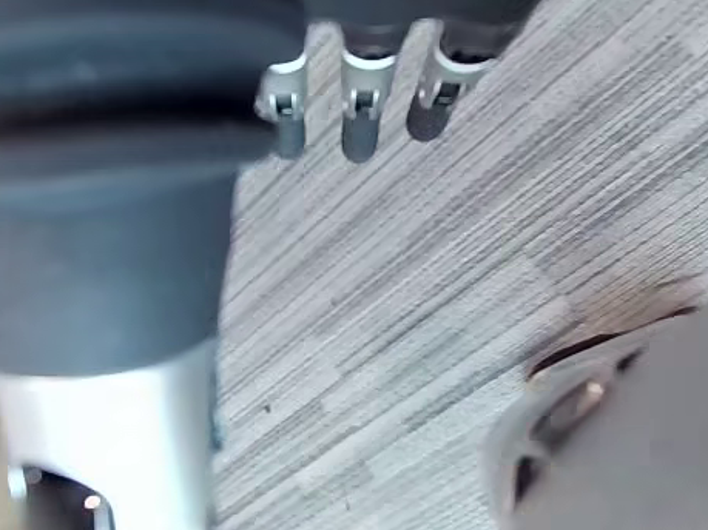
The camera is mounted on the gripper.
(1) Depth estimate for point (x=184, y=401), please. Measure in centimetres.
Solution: around 6.2cm
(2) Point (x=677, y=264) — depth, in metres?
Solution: around 0.527m
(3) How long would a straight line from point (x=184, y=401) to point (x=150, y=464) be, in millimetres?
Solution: around 12mm
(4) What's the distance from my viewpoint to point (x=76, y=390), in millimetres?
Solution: around 56mm
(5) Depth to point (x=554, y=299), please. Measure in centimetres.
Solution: around 56.3cm
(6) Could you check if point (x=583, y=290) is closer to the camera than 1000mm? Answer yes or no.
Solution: yes
